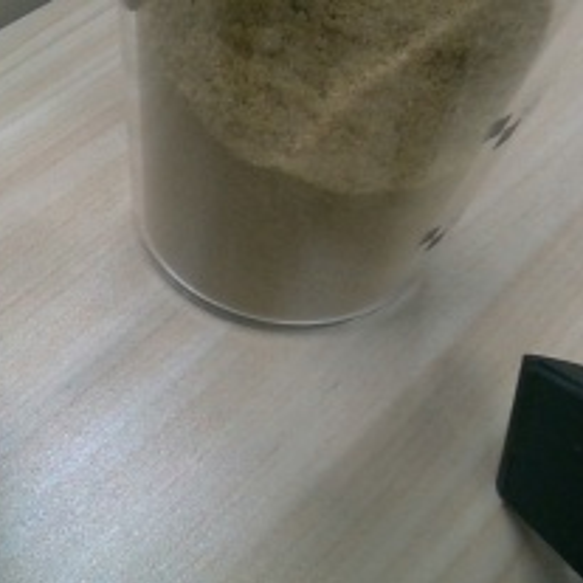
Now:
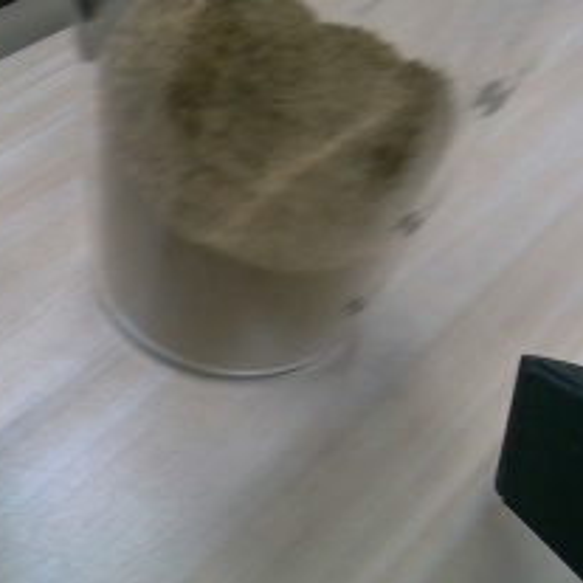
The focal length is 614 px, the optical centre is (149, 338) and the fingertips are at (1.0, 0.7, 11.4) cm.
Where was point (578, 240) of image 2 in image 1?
out of view
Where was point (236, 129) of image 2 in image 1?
[293, 47]
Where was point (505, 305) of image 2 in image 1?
out of view
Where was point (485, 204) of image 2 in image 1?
[560, 131]
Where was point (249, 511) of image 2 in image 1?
[320, 469]
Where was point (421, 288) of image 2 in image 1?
[493, 226]
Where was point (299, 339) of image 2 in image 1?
[370, 278]
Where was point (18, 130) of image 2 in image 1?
[50, 85]
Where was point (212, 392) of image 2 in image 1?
[274, 345]
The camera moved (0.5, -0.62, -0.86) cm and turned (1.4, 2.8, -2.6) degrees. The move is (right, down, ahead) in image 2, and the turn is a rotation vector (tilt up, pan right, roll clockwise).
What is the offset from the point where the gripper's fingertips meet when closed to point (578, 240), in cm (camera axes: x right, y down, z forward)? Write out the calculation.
Match in image 1: out of view, so can't triangulate
Depth ≈ 15.2 cm
Right of the camera = (x - centre x) · depth / focal length = (578 - 149) · 15.2 / 614 = 10.6 cm
Down from the camera = (y - centre y) · depth / focal length = (240 - 338) · 15.2 / 614 = -2.4 cm
Offset = (right, down, depth) - fingertips = (10.6, -2.4, 15.2) - (1.0, 0.7, 11.4) = (9.6, -3.1, 3.8) cm
Between the fingers? no
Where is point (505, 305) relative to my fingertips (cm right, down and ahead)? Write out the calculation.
Match in image 1: out of view, so can't triangulate
Depth ≈ 14.2 cm
Right of the camera = (x - centre x) · depth / focal length = (505 - 149) · 14.2 / 614 = 8.2 cm
Down from the camera = (y - centre y) · depth / focal length = (305 - 338) · 14.2 / 614 = -0.8 cm
Offset = (right, down, depth) - fingertips = (8.2, -0.8, 14.2) - (1.0, 0.7, 11.4) = (7.2, -1.5, 2.8) cm
Between the fingers? no
